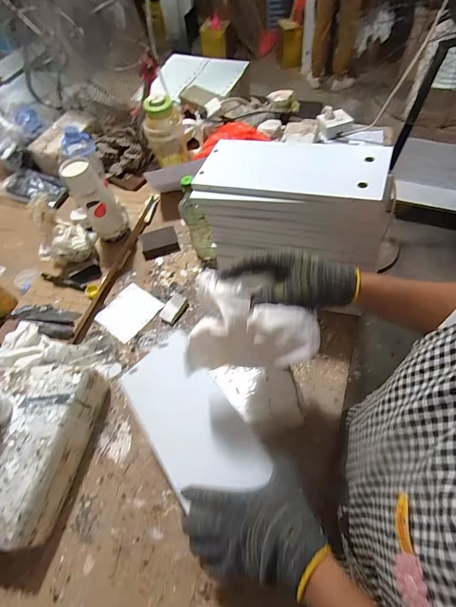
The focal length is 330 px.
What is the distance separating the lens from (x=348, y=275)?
1.302ft

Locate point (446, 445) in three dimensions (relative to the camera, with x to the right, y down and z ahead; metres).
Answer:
(0.156, 0.102, 0.221)

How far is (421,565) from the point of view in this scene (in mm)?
208

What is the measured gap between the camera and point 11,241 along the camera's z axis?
968 mm

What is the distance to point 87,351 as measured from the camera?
28.29 inches

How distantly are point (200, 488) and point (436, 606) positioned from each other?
0.269 metres

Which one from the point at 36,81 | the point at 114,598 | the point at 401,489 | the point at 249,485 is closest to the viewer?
the point at 401,489

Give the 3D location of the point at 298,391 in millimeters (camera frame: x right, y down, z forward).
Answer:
(114, 143, 512)

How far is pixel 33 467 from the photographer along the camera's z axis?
0.520 m

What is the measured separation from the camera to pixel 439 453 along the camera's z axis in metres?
0.224

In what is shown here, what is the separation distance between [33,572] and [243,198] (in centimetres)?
68.8

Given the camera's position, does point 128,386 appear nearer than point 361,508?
No

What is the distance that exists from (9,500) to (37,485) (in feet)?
0.125

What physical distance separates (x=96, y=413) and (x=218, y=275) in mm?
418

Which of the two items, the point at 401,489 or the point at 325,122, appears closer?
the point at 401,489

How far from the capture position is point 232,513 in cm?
36.3

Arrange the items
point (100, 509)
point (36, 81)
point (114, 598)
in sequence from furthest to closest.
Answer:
1. point (36, 81)
2. point (100, 509)
3. point (114, 598)

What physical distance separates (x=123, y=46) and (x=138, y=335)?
0.911m

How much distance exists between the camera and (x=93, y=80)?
118.9 centimetres

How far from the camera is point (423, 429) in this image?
25.4cm

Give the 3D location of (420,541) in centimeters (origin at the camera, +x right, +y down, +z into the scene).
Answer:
(13.7, 17.1, 21.8)

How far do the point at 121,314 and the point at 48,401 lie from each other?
268mm

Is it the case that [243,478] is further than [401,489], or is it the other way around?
[243,478]
